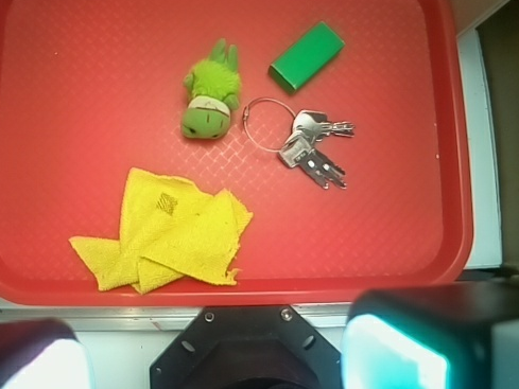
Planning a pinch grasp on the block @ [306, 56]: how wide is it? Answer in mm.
It's about 30 millimetres across.
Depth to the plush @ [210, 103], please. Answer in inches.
10.4 inches.
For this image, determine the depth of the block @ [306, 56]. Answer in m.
I'd say 0.287 metres.
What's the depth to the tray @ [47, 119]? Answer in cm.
The depth is 29.0 centimetres.
